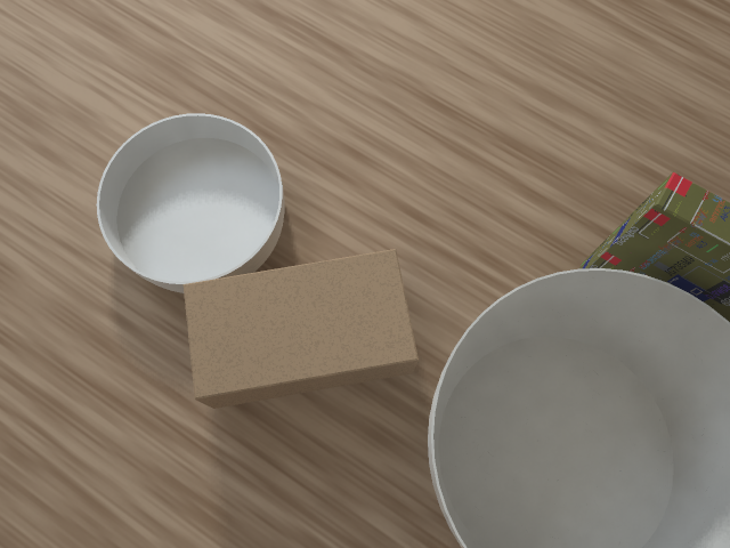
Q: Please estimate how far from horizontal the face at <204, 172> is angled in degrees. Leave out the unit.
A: 0
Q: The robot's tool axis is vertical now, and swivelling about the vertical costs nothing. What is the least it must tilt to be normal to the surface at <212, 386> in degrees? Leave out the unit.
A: 0
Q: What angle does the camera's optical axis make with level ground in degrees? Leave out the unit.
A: 73
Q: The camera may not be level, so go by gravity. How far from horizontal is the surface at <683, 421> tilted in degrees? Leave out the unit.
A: 78
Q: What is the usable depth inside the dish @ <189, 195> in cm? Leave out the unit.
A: 2.4
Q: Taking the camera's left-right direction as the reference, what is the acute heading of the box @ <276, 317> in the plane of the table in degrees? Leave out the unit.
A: 10
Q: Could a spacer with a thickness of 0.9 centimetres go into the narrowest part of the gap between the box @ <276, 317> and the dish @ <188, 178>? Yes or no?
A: No.
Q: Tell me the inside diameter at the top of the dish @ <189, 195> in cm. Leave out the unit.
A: 10.1
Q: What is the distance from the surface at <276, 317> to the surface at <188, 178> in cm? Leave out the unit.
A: 12.1
